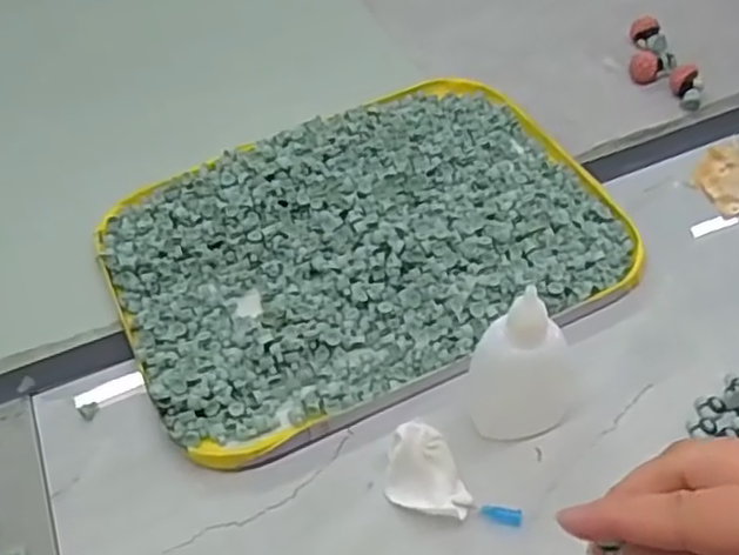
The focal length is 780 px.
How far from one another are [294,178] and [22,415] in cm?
19.8

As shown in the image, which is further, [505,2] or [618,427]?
[505,2]

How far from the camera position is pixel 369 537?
0.343 meters

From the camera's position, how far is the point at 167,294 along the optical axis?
0.426m

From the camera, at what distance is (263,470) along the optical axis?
0.365 meters

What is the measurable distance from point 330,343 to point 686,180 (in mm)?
239

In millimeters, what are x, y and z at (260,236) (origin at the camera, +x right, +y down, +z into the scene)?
(-63, -23, 447)

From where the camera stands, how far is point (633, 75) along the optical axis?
1.765 ft

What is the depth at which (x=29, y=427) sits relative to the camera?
389mm

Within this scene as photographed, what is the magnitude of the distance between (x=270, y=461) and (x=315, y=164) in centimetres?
18.9

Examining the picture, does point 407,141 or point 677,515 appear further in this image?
point 407,141

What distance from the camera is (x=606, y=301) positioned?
1.349 ft

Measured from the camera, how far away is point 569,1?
2.007ft

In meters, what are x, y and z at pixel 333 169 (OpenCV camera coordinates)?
(-0.022, -0.064, 0.468)

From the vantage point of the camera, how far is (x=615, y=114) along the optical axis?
0.519 metres

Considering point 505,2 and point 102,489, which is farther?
point 505,2

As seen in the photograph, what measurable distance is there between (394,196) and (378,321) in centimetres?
8.3

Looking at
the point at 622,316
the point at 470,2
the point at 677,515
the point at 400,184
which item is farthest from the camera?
the point at 470,2

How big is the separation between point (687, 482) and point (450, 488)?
0.120 metres

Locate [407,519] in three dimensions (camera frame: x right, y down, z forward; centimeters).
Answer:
(1.7, 10.7, 34.6)

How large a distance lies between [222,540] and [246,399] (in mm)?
66

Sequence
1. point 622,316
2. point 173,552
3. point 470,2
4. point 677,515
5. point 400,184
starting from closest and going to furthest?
point 677,515
point 173,552
point 622,316
point 400,184
point 470,2

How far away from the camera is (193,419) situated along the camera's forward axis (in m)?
0.371
